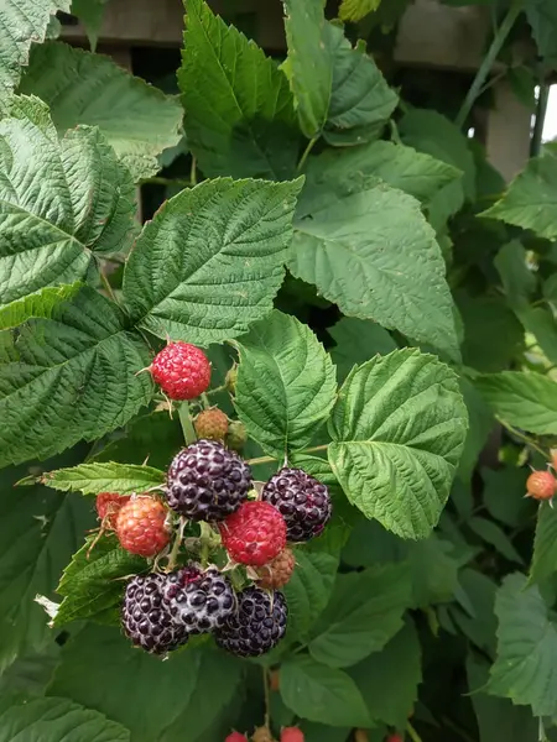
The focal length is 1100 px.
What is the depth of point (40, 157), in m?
0.204
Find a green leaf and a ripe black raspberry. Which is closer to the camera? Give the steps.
Green leaf: pixel (397, 440), depth ≈ 21.0 cm
Ripe black raspberry: pixel (207, 481), depth ≈ 17.6 cm
Comparison: 17.6 < 21.0
Closer: ripe black raspberry
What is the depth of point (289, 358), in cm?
21.7
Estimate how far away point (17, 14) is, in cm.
23.3
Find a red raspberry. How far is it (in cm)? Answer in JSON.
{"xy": [254, 533], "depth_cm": 17.9}
